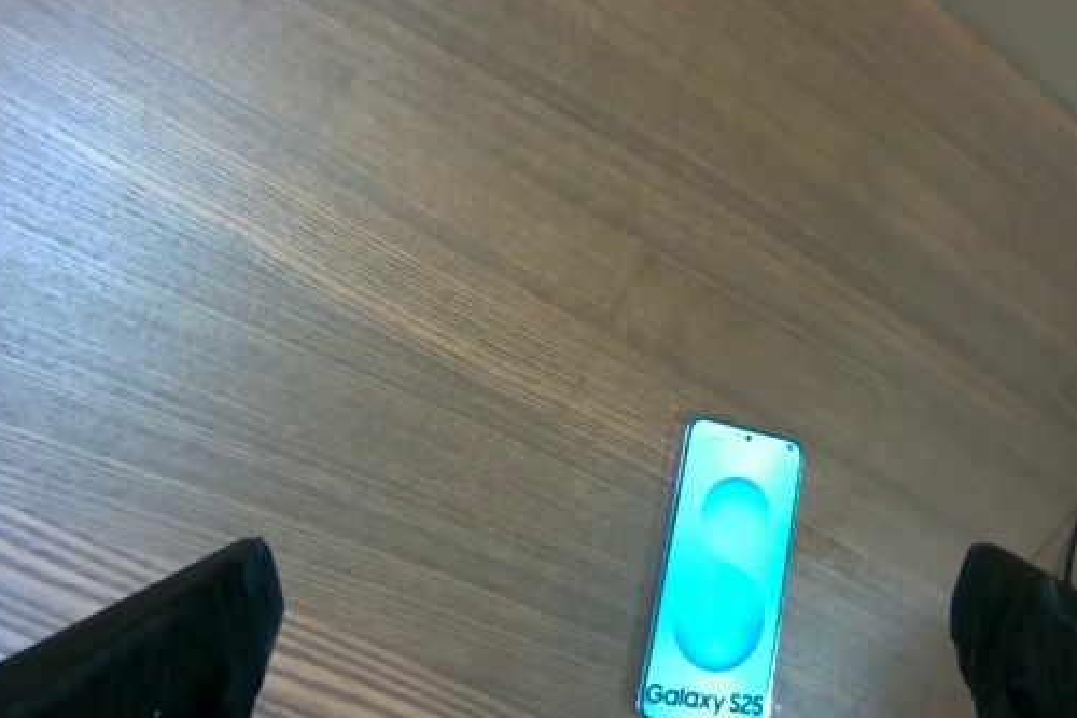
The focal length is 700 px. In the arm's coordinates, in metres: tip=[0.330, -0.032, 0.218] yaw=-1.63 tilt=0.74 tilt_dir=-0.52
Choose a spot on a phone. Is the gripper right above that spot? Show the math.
Phone: at (720, 596)
Spot straight below the gripper: (424, 500)
Gap right in the image: about 0.145 m
Gap up in the image: about -0.047 m
Image right, in the arm's axes = (cos(yaw), sin(yaw)) = (cos(-1.63), sin(-1.63)) = (-0.059, -0.998)
Image up, in the arm's axes = (-sin(yaw), cos(yaw)) = (0.998, -0.059)
Move = gap right * image right + gap up * image up = 0.145 * (-0.059, -0.998) + (-0.047) * (0.998, -0.059) = (-0.055, -0.142) m
New position = tip + move = (0.330, -0.032) + (-0.055, -0.142) = (0.275, -0.174) m
Length of the move = sqrt((-0.055)^2 + (-0.142)^2) = 0.152 m
Lined up (within 0.02 m)? 0.152 >= 0.02, so no
